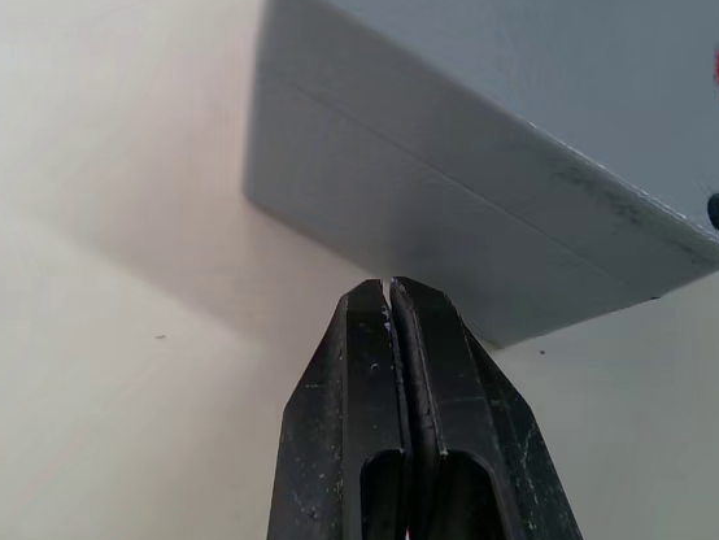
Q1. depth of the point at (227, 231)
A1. 10.4 cm

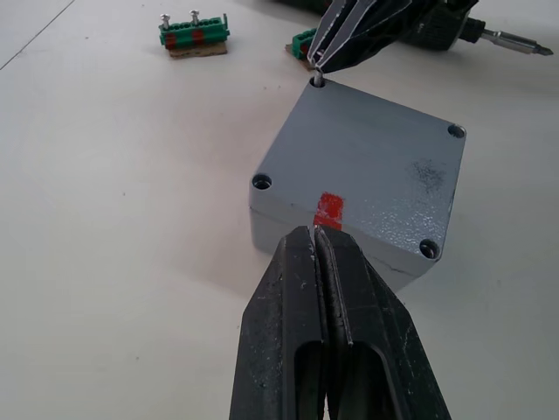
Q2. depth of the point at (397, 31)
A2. 14.9 cm

